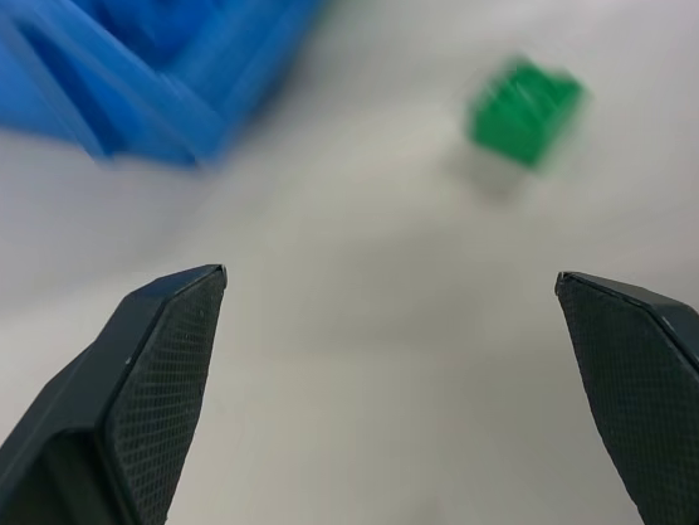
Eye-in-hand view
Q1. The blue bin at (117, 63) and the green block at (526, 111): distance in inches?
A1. approx. 5.8 inches

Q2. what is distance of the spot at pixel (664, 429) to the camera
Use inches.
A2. approx. 2.7 inches

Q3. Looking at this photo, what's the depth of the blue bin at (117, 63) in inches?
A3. approx. 6.7 inches

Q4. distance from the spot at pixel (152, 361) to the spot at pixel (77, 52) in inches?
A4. approx. 5.9 inches

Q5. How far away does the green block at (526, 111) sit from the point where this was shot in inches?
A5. approx. 7.3 inches

